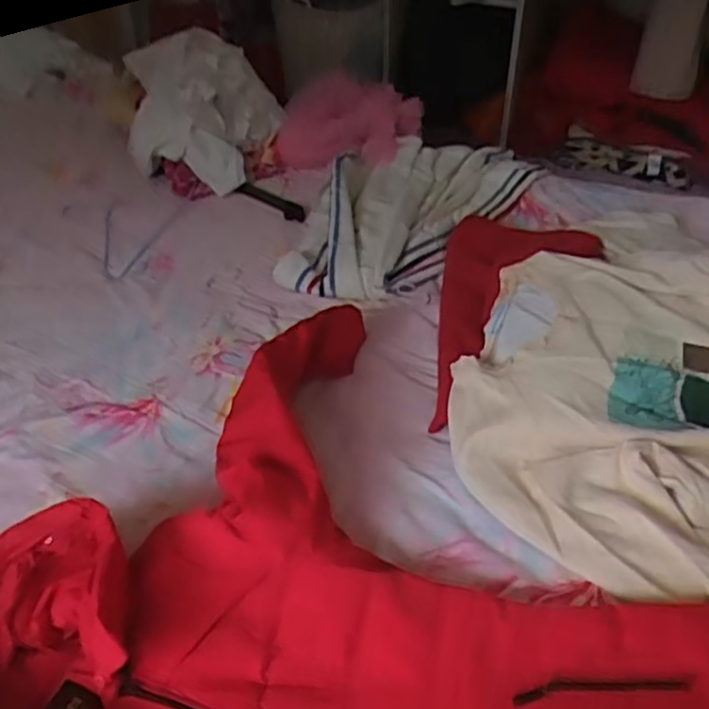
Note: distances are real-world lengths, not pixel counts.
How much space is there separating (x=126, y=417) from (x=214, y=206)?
0.507 m

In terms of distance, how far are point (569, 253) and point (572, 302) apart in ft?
0.403

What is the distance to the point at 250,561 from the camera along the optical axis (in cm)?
68.3

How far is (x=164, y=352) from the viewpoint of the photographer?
1.022m

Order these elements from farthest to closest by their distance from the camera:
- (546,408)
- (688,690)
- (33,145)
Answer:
(33,145) > (546,408) > (688,690)

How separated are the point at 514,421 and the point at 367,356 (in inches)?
10.00

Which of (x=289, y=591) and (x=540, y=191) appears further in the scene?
(x=540, y=191)

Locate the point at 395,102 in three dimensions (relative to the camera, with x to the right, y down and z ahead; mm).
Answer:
(79, -487, 1350)

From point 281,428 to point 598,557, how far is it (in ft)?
1.206

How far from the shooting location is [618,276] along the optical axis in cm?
101.7

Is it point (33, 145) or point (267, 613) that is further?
point (33, 145)

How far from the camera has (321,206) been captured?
126.9cm

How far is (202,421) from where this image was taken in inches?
36.22

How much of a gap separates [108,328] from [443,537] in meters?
0.588

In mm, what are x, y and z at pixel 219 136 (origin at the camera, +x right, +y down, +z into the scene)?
(-247, -398, 1274)

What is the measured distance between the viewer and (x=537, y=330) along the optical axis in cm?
96.9

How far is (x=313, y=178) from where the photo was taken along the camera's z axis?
1.318 metres

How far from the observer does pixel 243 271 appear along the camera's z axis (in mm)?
1159

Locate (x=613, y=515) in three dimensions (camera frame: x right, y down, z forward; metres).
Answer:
(0.289, 0.179, 0.779)

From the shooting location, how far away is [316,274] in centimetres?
110.4

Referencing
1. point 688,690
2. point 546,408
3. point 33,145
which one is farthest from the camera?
point 33,145

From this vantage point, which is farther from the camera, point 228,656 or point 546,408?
point 546,408

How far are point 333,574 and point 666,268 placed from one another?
2.249ft
